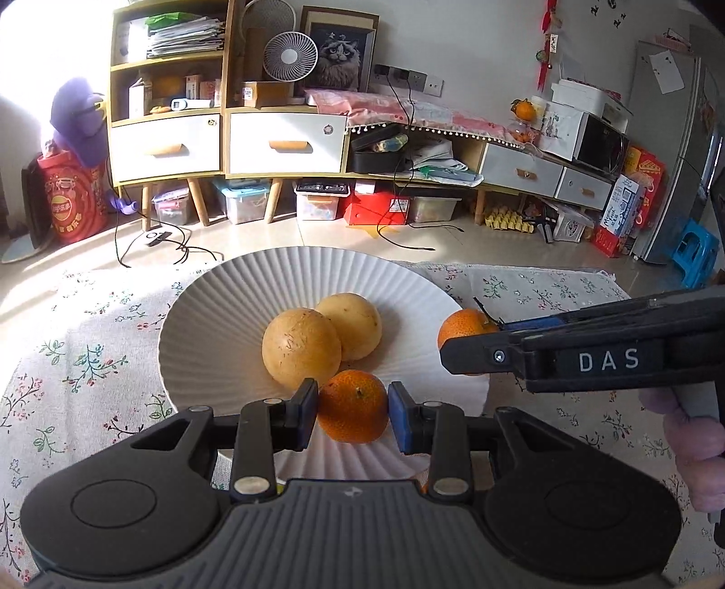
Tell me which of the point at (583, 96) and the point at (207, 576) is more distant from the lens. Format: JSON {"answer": "point at (583, 96)"}
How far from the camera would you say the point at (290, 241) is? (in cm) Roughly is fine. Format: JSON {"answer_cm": 103}
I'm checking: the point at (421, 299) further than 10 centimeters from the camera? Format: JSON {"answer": true}
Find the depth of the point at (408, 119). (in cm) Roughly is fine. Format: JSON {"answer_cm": 97}
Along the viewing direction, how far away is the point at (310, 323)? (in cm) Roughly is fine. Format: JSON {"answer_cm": 19}
